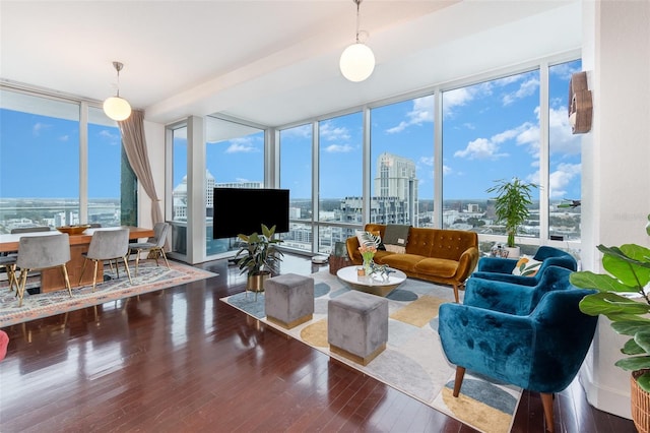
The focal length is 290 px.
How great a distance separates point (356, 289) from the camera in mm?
3539

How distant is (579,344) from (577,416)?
2.08 feet

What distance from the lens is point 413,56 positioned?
380 centimetres

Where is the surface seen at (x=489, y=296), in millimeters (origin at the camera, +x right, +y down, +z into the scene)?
(1333, 648, 2355)

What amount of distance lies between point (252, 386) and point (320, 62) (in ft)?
11.4

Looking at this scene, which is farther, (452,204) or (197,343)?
(452,204)

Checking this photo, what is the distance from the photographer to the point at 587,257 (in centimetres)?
215

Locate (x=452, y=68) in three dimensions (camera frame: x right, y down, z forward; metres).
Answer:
(1.86, -2.16, 4.23)

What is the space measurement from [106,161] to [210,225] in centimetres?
233

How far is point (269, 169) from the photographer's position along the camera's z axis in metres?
7.46

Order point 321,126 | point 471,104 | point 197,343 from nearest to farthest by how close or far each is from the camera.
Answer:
point 197,343, point 471,104, point 321,126

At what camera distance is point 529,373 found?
165cm

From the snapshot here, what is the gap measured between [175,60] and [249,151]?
10.7 feet

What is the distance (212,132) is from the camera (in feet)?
21.8

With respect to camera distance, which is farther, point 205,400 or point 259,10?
point 259,10

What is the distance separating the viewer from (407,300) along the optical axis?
3812 millimetres

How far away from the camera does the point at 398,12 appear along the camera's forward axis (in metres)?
2.79

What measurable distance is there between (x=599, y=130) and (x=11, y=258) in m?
6.21

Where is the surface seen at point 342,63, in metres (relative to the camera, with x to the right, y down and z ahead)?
(0.16, -1.36, 2.58)

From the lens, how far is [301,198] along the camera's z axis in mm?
7148

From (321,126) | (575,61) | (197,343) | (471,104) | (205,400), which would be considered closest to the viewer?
(205,400)

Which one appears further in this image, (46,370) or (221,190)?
(221,190)

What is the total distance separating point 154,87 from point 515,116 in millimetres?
5822
